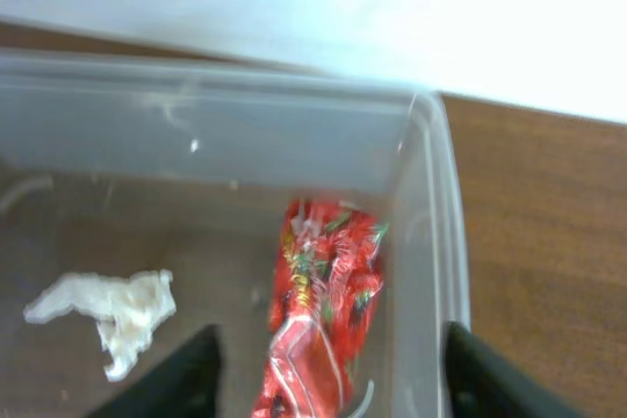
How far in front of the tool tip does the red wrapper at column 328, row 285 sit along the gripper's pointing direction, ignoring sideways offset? 10.3 centimeters.
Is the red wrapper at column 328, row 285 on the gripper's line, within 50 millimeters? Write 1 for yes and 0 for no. 0
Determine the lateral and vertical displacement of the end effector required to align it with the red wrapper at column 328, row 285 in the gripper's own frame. Left: 0.3 centimeters, then down: 6.0 centimeters.
